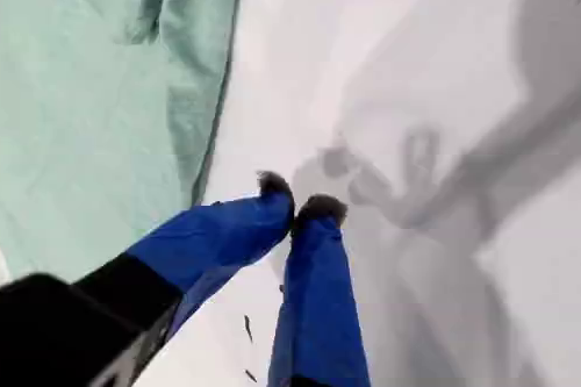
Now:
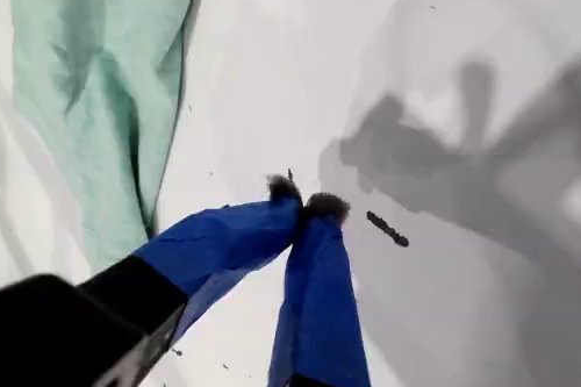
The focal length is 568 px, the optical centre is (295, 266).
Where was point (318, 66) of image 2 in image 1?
[271, 163]
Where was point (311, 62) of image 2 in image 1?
[265, 158]
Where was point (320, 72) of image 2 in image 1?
[271, 168]
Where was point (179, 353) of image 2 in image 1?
out of view
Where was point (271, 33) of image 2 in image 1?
[232, 127]
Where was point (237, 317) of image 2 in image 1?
[165, 361]
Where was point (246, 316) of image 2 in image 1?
[175, 361]
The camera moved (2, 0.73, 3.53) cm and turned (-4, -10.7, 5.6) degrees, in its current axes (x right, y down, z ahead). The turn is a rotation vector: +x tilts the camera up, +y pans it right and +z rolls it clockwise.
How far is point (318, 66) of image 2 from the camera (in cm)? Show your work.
In image 1: (271, 163)
Lens distortion: small
With the camera's turn undone = (271, 163) rotated by (4, 10.7, -5.6) degrees = (366, 118)
Disparity in y = 118 - 66 = 52 px
Pixels from centre = 118 - 266 = -148 px
Depth = (focal length · move down - pixels from centre · move ahead) / disparity = (568 · 0.73 - (-148) · 3.53) / 52 = (414.64 - (-522.44)) / 52 = 937.08 / 52 = 18.0 cm
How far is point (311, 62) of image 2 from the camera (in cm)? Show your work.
In image 1: (265, 158)
Lens distortion: small
With the camera's turn undone = (265, 158) rotated by (4, 10.7, -5.6) degrees = (359, 114)
Disparity in y = 114 - 62 = 52 px
Pixels from centre = 114 - 266 = -152 px
Depth = (focal length · move down - pixels from centre · move ahead) / disparity = (568 · 0.73 - (-152) · 3.53) / 52 = (414.64 - (-536.56)) / 52 = 951.2 / 52 = 18.3 cm
